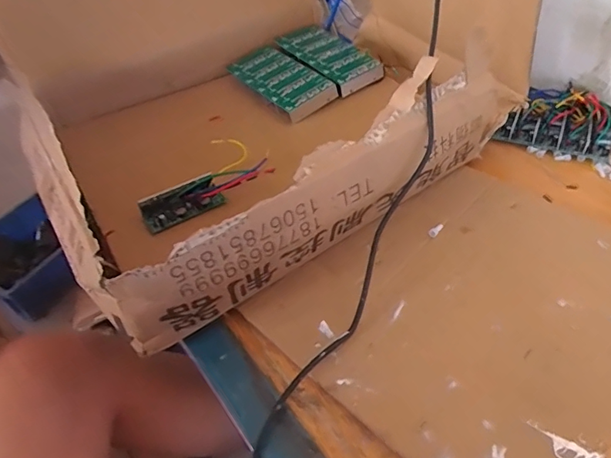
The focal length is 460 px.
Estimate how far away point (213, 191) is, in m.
0.488
